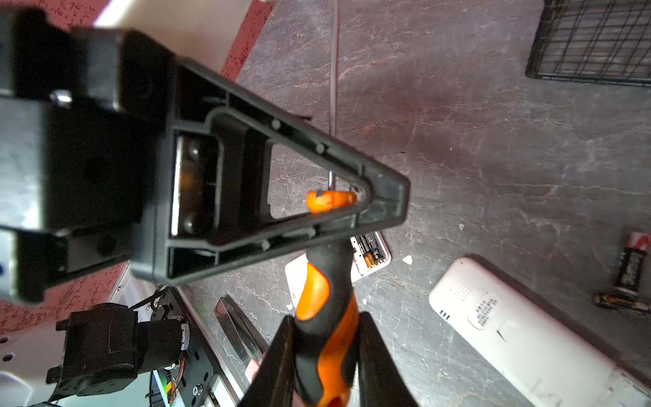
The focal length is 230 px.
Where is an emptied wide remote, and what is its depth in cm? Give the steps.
Position in the image: (557, 369)
Endpoints: (513, 385), (559, 323)
Size in pixels = √((559 − 513)² + (385 − 323)²) = 77 px
Physical size ≈ 5.3 cm
Depth = focal length × physical size ÷ size in pixels = 230 × 5.3 ÷ 77 = 15.8 cm
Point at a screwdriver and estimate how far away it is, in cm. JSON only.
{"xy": [326, 346], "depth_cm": 7.6}
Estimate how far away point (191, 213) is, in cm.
7.2
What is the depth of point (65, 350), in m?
0.240
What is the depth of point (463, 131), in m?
0.246
